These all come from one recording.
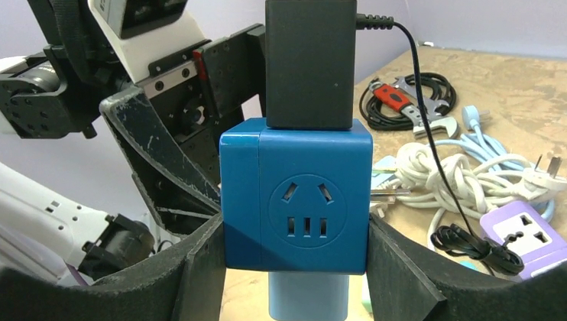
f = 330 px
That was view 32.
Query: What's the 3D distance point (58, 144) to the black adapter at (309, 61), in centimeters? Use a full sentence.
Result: The estimated distance from the black adapter at (309, 61) to point (58, 144) is 70.5 centimeters.
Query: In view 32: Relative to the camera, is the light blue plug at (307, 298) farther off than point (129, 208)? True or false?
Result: False.
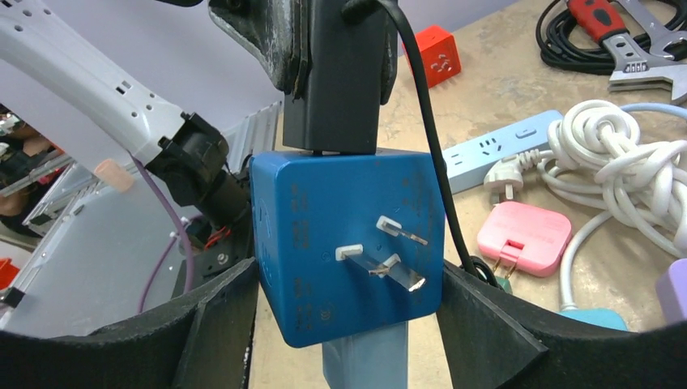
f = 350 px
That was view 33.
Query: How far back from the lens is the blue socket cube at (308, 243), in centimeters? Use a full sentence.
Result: The camera's distance to the blue socket cube at (308, 243) comes out to 10.1 centimeters.
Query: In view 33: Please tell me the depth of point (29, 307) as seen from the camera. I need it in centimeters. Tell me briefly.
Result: The camera depth at point (29, 307) is 59.0 centimeters.
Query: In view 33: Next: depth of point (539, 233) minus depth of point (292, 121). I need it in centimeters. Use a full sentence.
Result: Along the optical axis, point (539, 233) is offset behind point (292, 121) by 17.0 centimeters.
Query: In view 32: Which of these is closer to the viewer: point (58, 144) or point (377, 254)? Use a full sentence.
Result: Of the two, point (58, 144) and point (377, 254), the one nearest the camera is point (377, 254).
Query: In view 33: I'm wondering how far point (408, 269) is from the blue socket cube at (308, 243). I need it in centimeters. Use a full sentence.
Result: The segment joining the blue socket cube at (308, 243) and point (408, 269) has a length of 3.3 centimeters.
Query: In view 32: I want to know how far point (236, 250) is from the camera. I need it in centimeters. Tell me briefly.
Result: The camera sees point (236, 250) at a depth of 12.9 centimeters.
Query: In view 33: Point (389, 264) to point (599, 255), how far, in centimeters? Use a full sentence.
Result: Taking depth into account, point (389, 264) and point (599, 255) are 24.5 centimeters apart.
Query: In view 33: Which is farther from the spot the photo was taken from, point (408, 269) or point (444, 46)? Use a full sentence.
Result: Between point (444, 46) and point (408, 269), the one that lies farther from the camera is point (444, 46).
